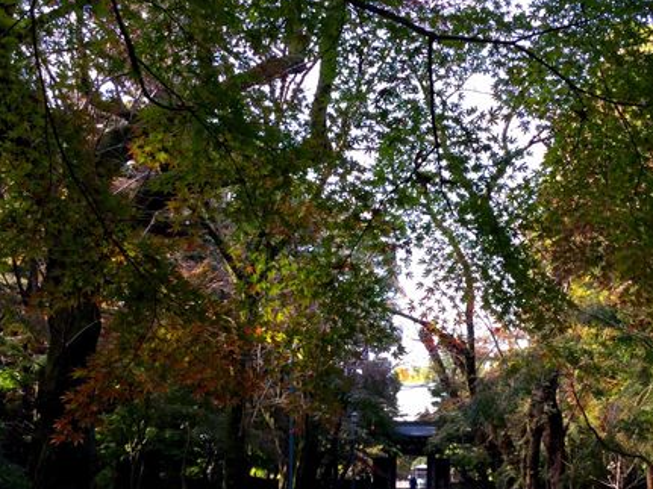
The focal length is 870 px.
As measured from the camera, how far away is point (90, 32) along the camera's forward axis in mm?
6211

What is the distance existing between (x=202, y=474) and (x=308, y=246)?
2410cm

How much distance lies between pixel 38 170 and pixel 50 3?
3.38ft

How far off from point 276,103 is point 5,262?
2.31m

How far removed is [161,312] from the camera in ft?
20.2

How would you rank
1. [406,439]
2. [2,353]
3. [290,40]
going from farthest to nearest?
1. [406,439]
2. [2,353]
3. [290,40]

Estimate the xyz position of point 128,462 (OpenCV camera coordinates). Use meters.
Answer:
(-5.78, 6.40, 25.78)

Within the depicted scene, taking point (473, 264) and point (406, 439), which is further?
point (406, 439)

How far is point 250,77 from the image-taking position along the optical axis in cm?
556

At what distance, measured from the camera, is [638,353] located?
1323 cm

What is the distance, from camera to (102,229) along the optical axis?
18.9 ft

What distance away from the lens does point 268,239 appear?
6.63 metres

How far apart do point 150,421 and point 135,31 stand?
16.1m

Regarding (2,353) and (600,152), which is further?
(2,353)

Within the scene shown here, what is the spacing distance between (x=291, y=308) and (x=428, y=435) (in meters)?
41.4

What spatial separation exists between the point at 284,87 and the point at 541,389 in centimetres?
1314

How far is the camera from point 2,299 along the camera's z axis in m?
18.2

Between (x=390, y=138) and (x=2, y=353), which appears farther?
(x=2, y=353)

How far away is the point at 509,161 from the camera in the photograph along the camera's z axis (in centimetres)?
620

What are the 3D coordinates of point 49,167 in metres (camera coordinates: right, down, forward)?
(-1.70, -0.46, 5.63)

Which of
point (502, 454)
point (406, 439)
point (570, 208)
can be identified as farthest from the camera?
point (406, 439)

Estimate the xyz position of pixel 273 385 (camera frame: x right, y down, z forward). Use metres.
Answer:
(-1.12, 3.00, 18.58)

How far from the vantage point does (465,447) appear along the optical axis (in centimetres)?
3561
